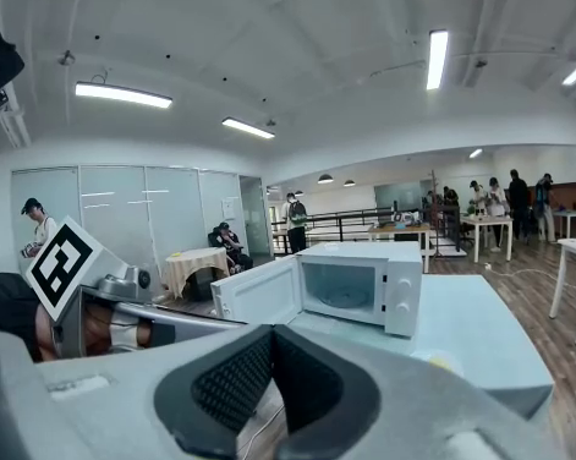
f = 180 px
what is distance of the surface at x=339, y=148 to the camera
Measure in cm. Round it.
Around 393 centimetres.

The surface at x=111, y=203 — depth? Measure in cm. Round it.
It's about 211 centimetres away.

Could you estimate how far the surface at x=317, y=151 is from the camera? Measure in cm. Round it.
420 centimetres or so.

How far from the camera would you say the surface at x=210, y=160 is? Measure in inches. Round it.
145 inches from the camera.

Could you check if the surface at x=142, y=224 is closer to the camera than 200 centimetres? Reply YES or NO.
NO

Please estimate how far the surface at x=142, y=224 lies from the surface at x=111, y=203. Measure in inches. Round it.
Around 23 inches.

